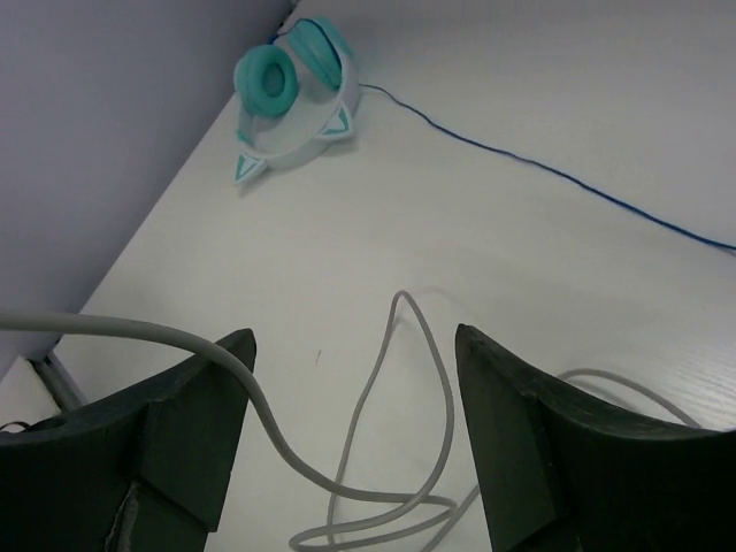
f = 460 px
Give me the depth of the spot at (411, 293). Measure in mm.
approx. 375 millimetres
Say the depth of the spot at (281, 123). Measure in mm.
approx. 596 millimetres
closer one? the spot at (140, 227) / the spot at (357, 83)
the spot at (357, 83)
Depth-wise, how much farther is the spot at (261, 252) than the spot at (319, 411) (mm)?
approx. 130 millimetres
